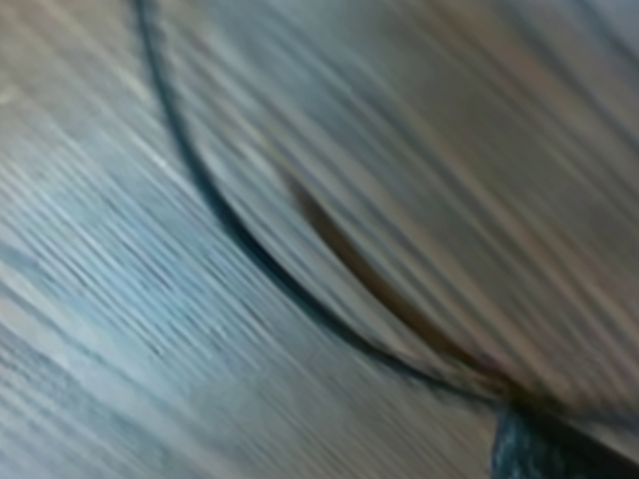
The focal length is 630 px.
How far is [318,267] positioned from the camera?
5.88 inches

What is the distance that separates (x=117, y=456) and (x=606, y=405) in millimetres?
126

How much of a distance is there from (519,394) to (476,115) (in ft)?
0.21

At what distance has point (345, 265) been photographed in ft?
0.49

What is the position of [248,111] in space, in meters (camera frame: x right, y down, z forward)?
(-0.016, -0.028, 0.138)

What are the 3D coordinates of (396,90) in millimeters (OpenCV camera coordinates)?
(15, -31, 132)

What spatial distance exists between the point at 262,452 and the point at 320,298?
49mm

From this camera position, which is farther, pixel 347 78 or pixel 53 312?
pixel 53 312

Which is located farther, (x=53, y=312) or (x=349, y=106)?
(x=53, y=312)

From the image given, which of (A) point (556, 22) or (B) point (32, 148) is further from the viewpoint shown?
(B) point (32, 148)

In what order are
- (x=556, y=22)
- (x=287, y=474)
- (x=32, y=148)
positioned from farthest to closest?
(x=287, y=474) > (x=32, y=148) > (x=556, y=22)

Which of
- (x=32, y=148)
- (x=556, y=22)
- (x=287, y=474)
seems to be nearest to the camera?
(x=556, y=22)

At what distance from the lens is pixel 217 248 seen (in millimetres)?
151

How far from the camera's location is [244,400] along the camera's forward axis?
0.17 m

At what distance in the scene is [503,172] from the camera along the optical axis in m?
0.14

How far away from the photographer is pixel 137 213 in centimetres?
15.1

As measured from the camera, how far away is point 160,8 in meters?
0.13

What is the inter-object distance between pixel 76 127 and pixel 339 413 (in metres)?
0.10

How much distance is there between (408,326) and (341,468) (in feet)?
0.15

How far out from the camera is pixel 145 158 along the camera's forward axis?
14.5 cm

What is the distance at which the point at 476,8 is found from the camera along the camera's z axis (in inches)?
4.92

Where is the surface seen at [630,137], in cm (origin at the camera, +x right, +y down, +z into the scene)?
(5.9, -2.0, 13.0)
